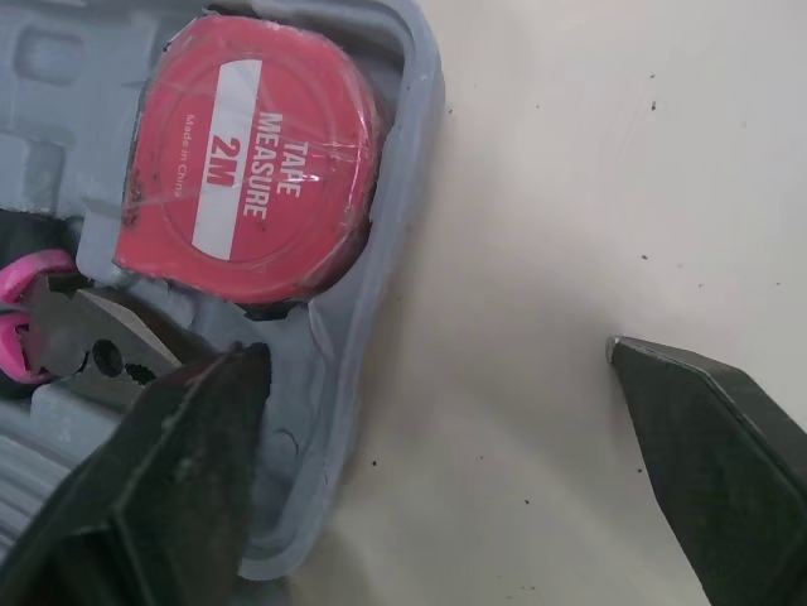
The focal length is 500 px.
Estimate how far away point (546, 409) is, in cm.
10.1
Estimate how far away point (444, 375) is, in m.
0.107
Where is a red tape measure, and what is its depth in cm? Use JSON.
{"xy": [259, 176], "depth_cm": 9.5}
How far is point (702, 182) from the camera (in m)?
0.093
